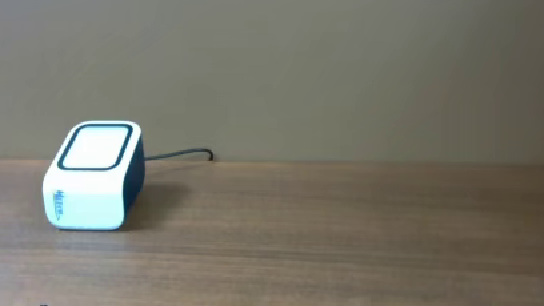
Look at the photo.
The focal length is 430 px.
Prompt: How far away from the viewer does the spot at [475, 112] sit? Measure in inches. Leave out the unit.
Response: 24

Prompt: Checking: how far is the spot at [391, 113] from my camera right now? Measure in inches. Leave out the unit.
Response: 24

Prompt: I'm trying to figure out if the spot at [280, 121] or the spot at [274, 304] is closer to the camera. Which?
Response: spot at [274, 304]

